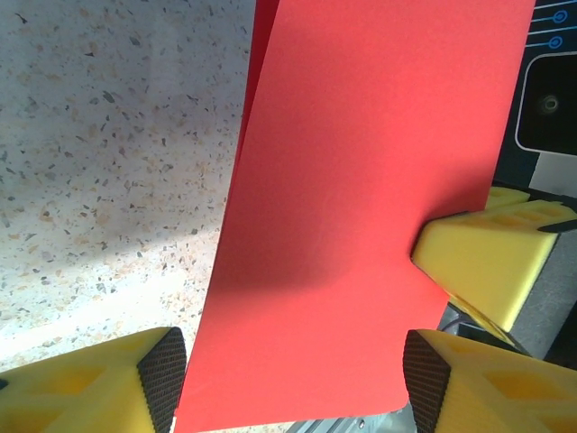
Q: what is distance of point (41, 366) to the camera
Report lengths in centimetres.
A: 6.8 cm
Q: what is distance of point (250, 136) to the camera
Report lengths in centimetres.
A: 8.3 cm
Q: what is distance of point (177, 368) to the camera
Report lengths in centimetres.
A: 9.0 cm
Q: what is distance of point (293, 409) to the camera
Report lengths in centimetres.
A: 11.8 cm
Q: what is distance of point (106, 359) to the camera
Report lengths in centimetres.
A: 7.1 cm
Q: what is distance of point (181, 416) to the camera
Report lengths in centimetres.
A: 10.0 cm
